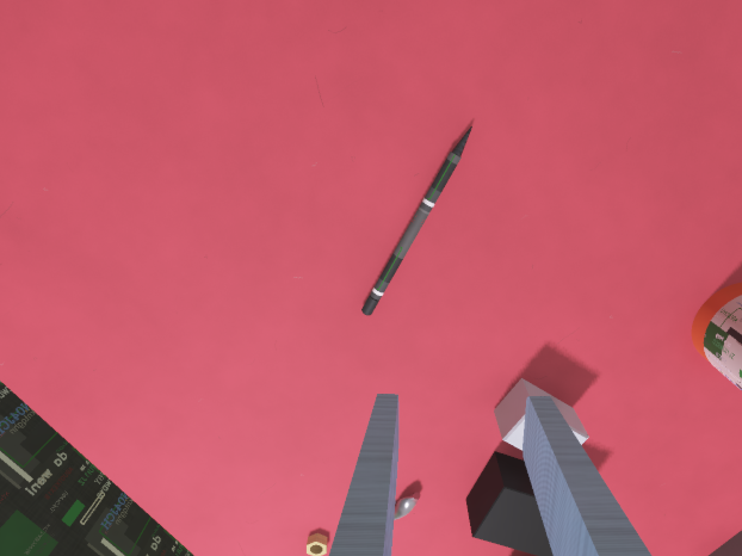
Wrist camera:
Looking down the gripper's axis, the fingertips are behind the pen by 20.1 cm.
In the wrist camera view, aligning the jaws with the nut at <316, 544> takes a move of 9.4 cm to the left and 25.7 cm down.
The pen is positioned to the gripper's left.
The gripper is lined up with the box at <507, 507> once it moves 5.4 cm to the right and 19.3 cm down.
